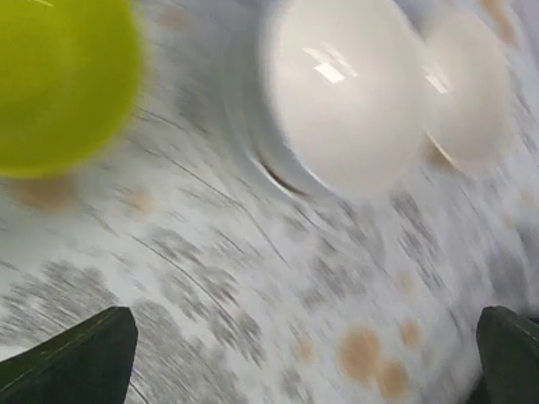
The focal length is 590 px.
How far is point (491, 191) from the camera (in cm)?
53.5
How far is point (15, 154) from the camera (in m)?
0.26
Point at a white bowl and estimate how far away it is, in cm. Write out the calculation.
Location: (471, 129)
Endpoints: (468, 9), (473, 171)
Apparent size = √((473 - 468)² + (171 - 9)²) = 162 px
True size ≈ 11.7 cm
Depth = focal length × true size / apparent size = 590 × 11.7 / 162 = 42.6 cm
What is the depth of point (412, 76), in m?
0.33
